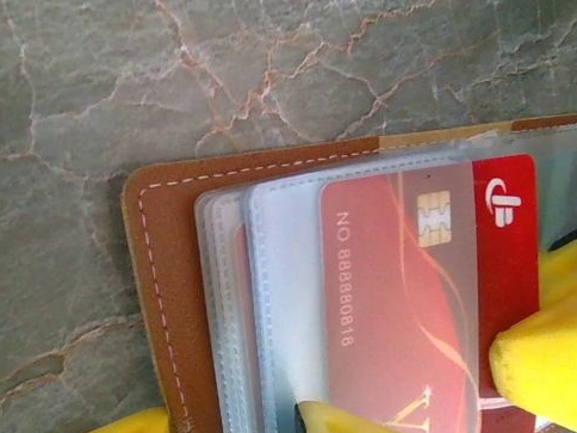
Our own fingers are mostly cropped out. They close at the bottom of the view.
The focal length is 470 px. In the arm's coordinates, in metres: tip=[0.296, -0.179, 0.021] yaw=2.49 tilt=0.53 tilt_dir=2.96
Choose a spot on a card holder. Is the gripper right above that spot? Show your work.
Card holder: at (166, 326)
Where the gripper would land: (243, 428)
Gap right in the image: about -0.014 m
Gap up in the image: about 0.023 m
Image right, in the arm's axes = (cos(yaw), sin(yaw)) = (cos(2.49), sin(2.49)) = (-0.795, 0.606)
Image up, in the arm's axes = (-sin(yaw), cos(yaw)) = (-0.606, -0.795)
Move = gap right * image right + gap up * image up = -0.014 * (-0.795, 0.606) + 0.023 * (-0.606, -0.795) = (-0.003, -0.027) m
New position = tip + move = (0.296, -0.179) + (-0.003, -0.027) = (0.293, -0.206) m
Length of the move = sqrt((-0.003)^2 + (-0.027)^2) = 0.027 m
Lined up (within 0.02 m)? 0.027 >= 0.02, so no
